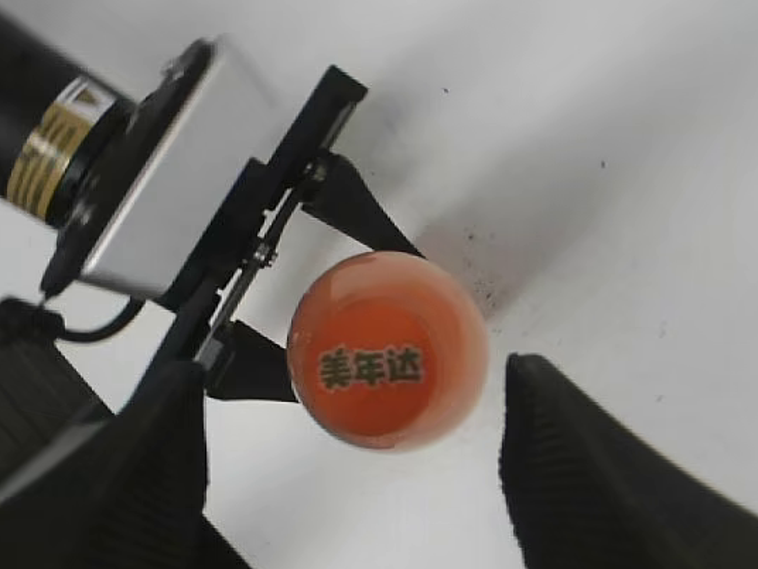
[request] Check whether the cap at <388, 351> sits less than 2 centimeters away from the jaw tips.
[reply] nope
